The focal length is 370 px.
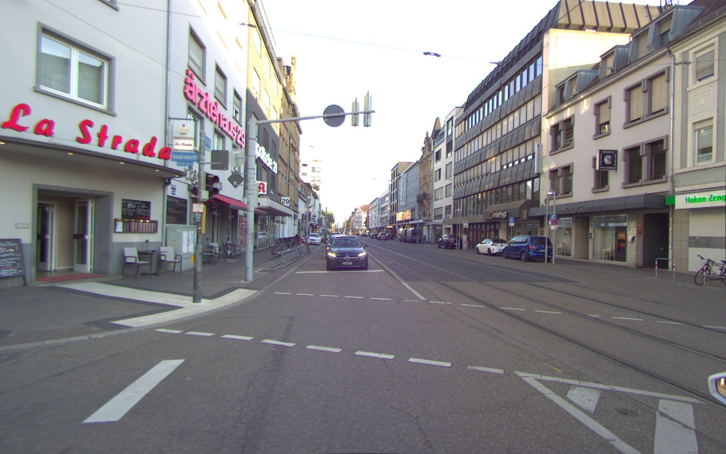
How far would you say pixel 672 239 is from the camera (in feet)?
61.4

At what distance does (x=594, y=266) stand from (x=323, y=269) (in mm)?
15810

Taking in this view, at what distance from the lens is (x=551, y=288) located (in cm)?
1102

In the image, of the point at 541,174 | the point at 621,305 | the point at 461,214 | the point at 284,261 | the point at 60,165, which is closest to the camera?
the point at 621,305

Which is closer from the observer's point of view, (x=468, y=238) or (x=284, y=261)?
(x=284, y=261)

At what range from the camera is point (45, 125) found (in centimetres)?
962

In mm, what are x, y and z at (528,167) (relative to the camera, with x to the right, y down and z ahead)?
(14294, -5233, 32829)

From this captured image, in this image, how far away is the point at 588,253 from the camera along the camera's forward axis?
2476 cm

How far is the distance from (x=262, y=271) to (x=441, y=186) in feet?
162

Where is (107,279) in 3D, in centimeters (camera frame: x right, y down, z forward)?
(-734, 134, 1058)

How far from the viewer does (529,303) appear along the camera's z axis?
858 centimetres

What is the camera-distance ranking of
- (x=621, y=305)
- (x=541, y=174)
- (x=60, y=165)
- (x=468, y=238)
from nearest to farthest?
(x=621, y=305)
(x=60, y=165)
(x=541, y=174)
(x=468, y=238)

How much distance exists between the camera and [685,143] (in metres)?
18.2

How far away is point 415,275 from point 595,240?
17.6 meters

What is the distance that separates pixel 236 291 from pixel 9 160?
6.09m

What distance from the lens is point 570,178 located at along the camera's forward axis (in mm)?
27079

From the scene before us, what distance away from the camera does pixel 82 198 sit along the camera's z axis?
11441 millimetres

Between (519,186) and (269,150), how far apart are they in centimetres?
2323

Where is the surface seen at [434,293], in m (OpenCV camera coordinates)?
(1.81, 1.60, 9.81)

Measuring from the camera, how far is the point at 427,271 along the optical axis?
14.8 metres

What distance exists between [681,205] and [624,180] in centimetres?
504

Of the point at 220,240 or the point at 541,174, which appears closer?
the point at 220,240

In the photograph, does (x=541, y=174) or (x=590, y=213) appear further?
(x=541, y=174)
